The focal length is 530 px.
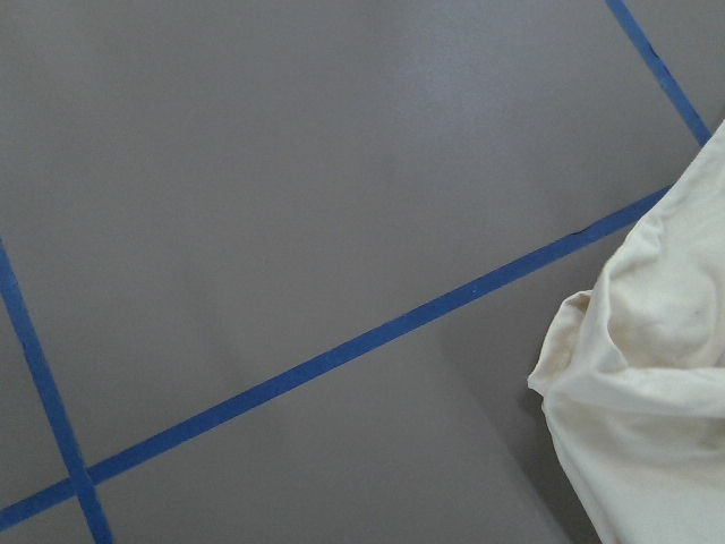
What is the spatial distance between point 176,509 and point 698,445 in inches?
10.86

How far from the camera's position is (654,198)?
305 mm

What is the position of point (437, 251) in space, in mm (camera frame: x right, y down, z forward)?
(42, -14, 298)

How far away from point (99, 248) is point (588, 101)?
0.297m

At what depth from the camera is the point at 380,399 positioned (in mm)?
284

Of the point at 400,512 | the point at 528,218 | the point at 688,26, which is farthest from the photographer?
the point at 688,26

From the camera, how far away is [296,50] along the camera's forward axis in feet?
1.046

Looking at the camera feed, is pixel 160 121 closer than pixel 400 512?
No

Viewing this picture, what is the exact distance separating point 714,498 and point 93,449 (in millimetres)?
327

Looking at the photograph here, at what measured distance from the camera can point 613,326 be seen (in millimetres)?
288

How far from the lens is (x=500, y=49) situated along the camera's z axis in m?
0.320

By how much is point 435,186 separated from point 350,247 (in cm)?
6.1

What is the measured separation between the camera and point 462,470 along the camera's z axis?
0.910 ft

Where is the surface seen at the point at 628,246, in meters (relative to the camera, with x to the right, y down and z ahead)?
(0.145, -0.016, 0.289)

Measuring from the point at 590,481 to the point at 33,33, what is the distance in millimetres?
411

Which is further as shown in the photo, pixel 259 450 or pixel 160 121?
pixel 160 121

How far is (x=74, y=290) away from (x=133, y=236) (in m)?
0.044

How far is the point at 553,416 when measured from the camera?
27.5cm

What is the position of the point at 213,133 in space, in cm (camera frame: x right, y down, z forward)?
(-8.8, -8.3, 30.9)

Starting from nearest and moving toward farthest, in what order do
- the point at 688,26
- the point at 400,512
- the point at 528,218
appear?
the point at 400,512 < the point at 528,218 < the point at 688,26

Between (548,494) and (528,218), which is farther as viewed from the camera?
(528,218)

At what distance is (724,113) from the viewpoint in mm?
314

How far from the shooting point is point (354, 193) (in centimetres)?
30.3
